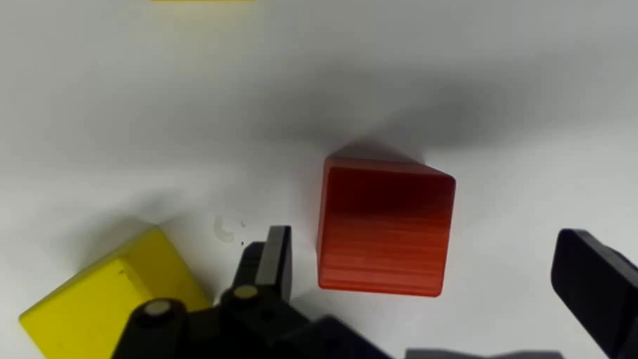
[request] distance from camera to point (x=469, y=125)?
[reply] ~23.2 centimeters
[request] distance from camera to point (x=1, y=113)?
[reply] ~22.7 centimeters
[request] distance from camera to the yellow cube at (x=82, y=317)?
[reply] ~18.9 centimeters
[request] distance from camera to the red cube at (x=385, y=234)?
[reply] ~18.7 centimeters
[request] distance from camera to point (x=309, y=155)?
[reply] ~23.2 centimeters
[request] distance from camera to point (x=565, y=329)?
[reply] ~24.7 centimeters
